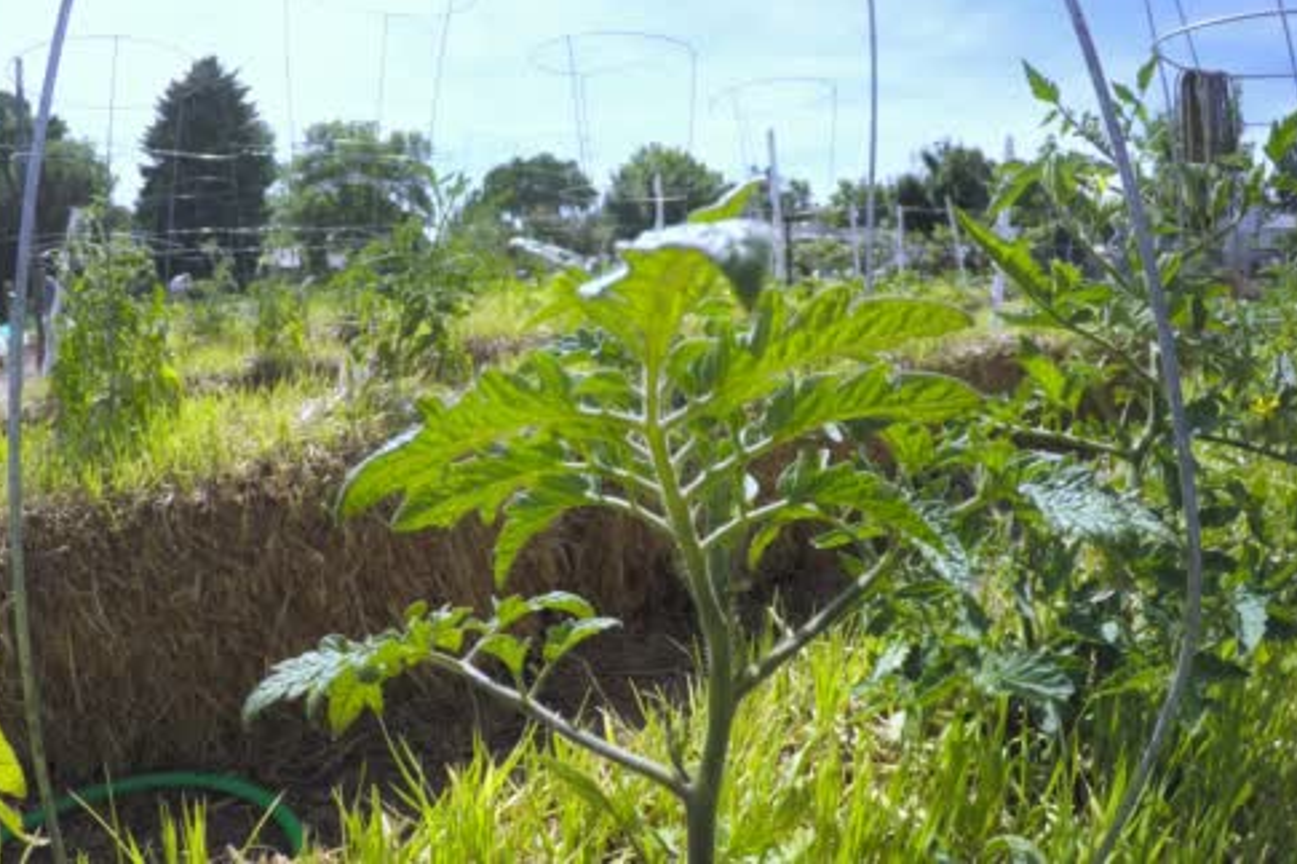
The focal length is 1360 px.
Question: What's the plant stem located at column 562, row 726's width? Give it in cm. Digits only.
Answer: 0.9

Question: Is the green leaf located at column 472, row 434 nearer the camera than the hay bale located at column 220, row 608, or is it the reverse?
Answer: green leaf

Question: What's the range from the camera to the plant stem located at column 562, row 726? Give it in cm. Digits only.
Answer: 74.0

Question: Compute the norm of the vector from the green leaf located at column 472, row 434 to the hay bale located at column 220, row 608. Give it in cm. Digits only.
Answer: 99.0

